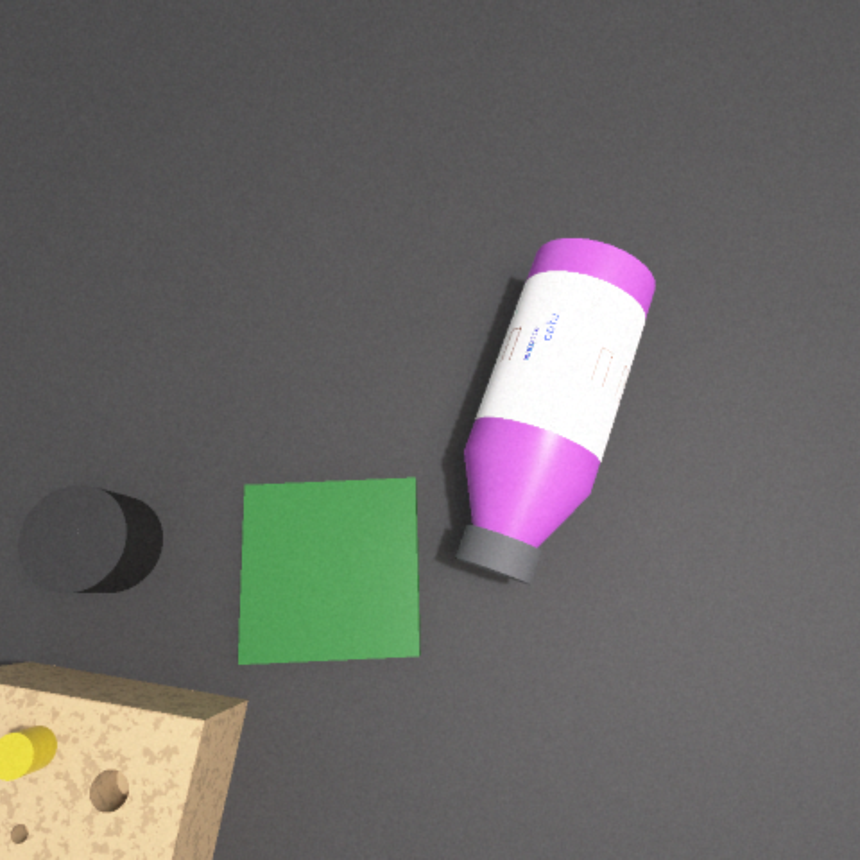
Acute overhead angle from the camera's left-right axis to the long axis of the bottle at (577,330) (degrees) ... 70
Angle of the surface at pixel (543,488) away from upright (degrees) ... 57
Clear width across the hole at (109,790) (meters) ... 0.013
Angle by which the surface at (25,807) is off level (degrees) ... 0
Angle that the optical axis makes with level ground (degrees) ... 76
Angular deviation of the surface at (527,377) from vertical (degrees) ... 64
